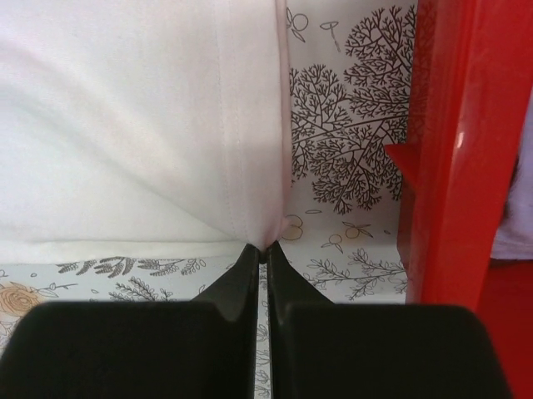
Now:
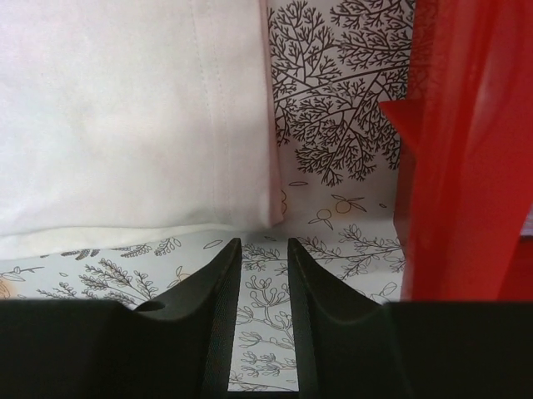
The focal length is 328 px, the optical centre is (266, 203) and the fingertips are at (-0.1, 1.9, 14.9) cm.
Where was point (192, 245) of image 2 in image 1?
[216, 266]
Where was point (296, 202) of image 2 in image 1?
[311, 228]
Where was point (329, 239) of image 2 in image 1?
[339, 262]
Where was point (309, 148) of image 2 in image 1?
[323, 181]
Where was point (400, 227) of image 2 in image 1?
[403, 251]
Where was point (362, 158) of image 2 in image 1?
[369, 190]
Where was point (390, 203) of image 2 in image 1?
[393, 230]
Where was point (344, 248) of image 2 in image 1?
[352, 270]
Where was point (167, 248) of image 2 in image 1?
[193, 268]
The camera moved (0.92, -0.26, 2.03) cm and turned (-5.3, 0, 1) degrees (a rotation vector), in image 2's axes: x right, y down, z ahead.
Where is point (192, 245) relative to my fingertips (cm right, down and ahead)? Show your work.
In image 1: (216, 266)
Lens distortion: small
With the camera's turn undone = (216, 266) rotated by (5.3, 0, -1) degrees = (218, 236)
Shift in x = 218 - 192 = 26 px
Pixels from centre = 218 - 266 = -48 px
Depth = (focal length * move right - pixels from centre * move ahead) / shift = (328 * 0.92 - (-48) * 2.03) / 26 = (301.76 - (-97.44)) / 26 = 399.2 / 26 = 15.4 cm
Right of the camera = (x - centre x) * depth / focal length = (192 - 266) * 15.4 / 328 = -3.5 cm
Down from the camera = (y - centre y) * depth / focal length = (245 - 203) * 15.4 / 328 = 2.0 cm
Offset = (right, down, depth) - fingertips = (-3.5, 2.0, 15.4) - (-0.1, 1.9, 14.9) = (-3.4, 0.1, 0.5) cm
Between the fingers? maybe
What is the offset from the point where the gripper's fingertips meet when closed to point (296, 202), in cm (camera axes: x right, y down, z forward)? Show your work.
In image 1: (311, 228)
Lens distortion: small
With the camera's turn undone = (311, 228) rotated by (5.3, 0, -1) degrees = (311, 197)
Shift in x = 311 - 296 = 15 px
Pixels from centre = 311 - 266 = 45 px
Depth = (focal length * move right - pixels from centre * move ahead) / shift = (328 * 0.92 - 45 * 2.03) / 15 = (301.76 - 91.35) / 15 = 210.41 / 15 = 14.0 cm
Right of the camera = (x - centre x) * depth / focal length = (296 - 266) * 14.0 / 328 = 1.3 cm
Down from the camera = (y - centre y) * depth / focal length = (202 - 203) * 14.0 / 328 = 0.0 cm
Offset = (right, down, depth) - fingertips = (1.3, 0.0, 14.0) - (-0.1, 1.9, 14.9) = (1.4, -1.9, -0.9) cm
Between the fingers? no
